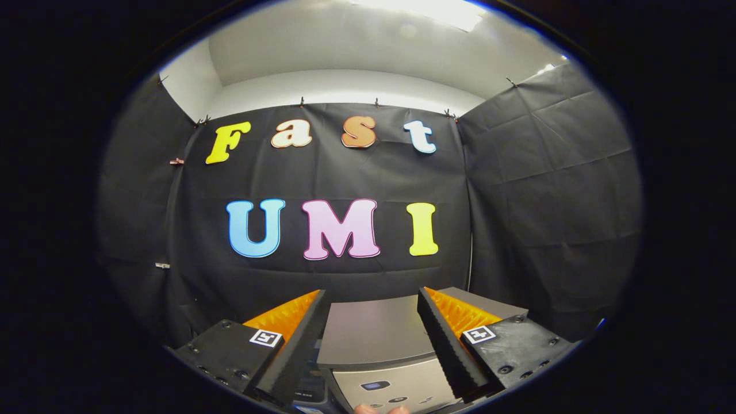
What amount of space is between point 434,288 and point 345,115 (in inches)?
50.37

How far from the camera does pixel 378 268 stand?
2.797ft

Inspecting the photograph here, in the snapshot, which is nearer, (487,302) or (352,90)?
(487,302)

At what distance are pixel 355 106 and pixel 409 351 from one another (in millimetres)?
1391

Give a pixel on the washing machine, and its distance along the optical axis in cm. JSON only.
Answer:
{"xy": [373, 351], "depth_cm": 22.9}

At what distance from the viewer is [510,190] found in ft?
2.398

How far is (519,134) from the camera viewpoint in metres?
0.640

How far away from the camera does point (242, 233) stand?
2.512 ft

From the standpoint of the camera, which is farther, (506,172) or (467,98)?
(467,98)

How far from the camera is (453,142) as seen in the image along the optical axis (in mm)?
1062

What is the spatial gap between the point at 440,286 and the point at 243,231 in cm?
104.9

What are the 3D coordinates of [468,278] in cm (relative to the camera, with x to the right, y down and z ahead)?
(53.8, 41.2, 90.9)

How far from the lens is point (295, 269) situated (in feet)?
2.582

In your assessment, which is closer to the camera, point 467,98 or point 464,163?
point 464,163

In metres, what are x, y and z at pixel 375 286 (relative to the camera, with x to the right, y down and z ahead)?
(0.011, 0.386, 0.832)

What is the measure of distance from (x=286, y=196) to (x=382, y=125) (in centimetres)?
75.6

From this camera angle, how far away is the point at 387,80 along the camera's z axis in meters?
1.362

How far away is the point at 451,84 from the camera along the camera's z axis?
1658 millimetres
